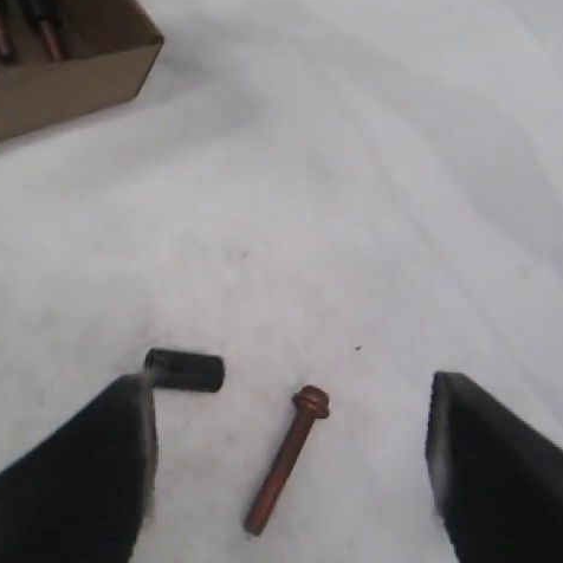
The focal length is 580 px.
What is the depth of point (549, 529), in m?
0.071
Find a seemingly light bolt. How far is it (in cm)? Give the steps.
Pixel: (285, 463)
Edges: (260, 534), (317, 388)
Apparent span = sqrt((317 - 260)^2 + (534 - 388)^2) = 157 px
Physical span ≈ 6.7 cm
Depth = focal length * physical span / apparent span = 580 * 6.7 / 157 = 24.8 cm
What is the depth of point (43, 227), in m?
0.255
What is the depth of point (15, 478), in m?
0.079
